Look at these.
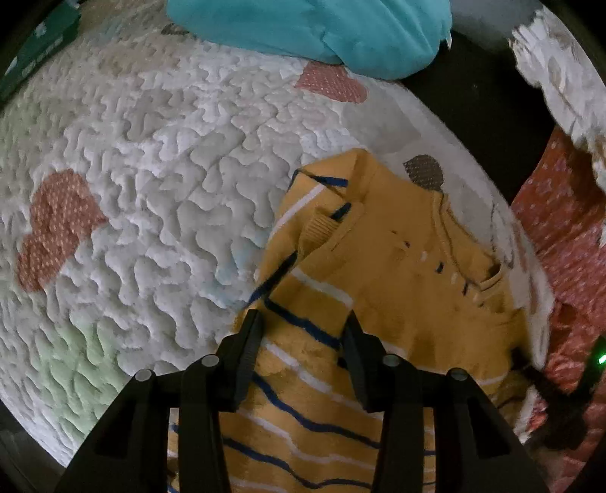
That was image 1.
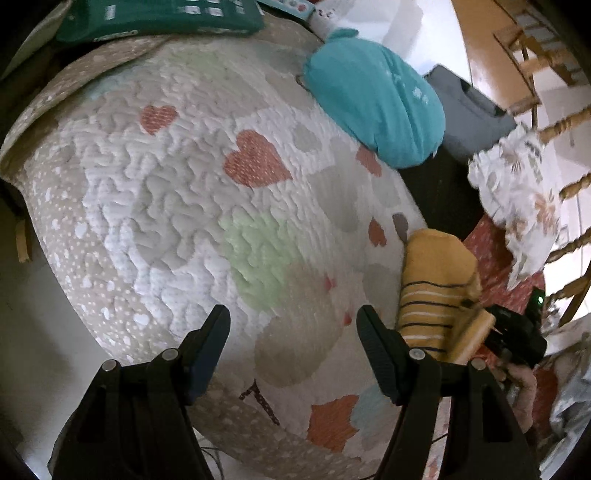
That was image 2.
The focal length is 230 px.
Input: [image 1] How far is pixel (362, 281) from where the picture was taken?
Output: Roughly 0.129 m
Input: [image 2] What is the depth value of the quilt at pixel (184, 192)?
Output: Roughly 0.187 m
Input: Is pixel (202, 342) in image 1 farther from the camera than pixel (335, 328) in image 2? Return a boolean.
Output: False
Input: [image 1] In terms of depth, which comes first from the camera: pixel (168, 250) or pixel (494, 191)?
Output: Pixel (168, 250)
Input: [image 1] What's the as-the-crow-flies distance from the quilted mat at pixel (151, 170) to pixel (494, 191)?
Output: Roughly 0.528 m
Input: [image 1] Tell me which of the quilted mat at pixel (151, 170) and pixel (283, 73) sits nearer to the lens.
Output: The quilted mat at pixel (151, 170)
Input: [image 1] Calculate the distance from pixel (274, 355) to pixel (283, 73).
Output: Roughly 0.270 m
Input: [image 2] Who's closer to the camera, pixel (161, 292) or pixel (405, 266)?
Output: Pixel (161, 292)
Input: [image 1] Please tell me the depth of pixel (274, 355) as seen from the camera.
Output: Roughly 0.111 m
